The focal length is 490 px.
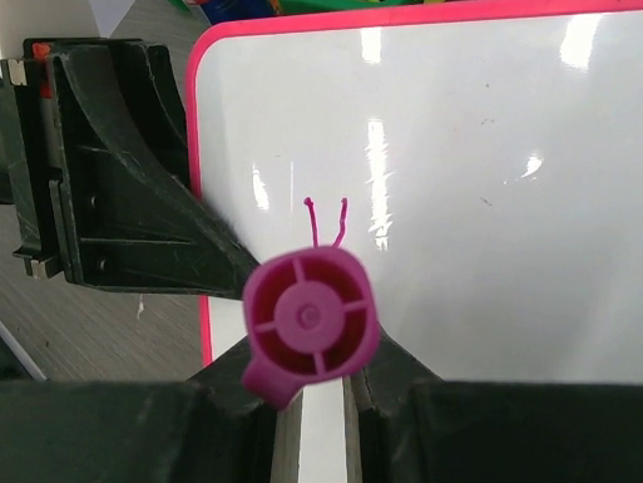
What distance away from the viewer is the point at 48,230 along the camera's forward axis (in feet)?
0.688

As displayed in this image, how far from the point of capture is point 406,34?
15.7 centimetres

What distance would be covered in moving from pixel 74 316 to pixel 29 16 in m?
0.327

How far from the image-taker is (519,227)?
0.497ft

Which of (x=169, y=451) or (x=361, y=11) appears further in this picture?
(x=361, y=11)

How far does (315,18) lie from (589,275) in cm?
12.5

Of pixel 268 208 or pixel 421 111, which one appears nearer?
pixel 421 111

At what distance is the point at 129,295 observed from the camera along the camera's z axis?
431 millimetres

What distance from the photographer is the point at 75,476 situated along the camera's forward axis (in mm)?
30

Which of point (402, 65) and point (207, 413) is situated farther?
point (402, 65)

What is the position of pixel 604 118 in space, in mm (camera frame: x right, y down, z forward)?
(77, -33, 131)

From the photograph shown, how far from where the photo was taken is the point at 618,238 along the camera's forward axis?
0.447ft

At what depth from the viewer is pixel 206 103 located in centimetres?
21.4

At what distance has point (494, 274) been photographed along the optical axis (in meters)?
0.159

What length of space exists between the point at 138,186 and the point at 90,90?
4.0cm

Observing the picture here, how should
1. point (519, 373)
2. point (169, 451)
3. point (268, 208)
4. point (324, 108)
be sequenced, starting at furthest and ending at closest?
point (268, 208) > point (324, 108) > point (519, 373) > point (169, 451)

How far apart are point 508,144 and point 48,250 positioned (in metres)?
0.188

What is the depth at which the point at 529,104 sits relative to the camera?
14.1 cm

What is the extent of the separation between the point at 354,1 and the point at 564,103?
0.817 feet

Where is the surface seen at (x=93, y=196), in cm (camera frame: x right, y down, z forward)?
(-9.6, -1.9, 20.9)

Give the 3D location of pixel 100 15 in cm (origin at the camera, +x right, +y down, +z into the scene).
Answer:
(-28.1, -28.7, 62.8)

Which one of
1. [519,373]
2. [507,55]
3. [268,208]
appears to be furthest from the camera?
[268,208]

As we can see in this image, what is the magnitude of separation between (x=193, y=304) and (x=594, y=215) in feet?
1.040
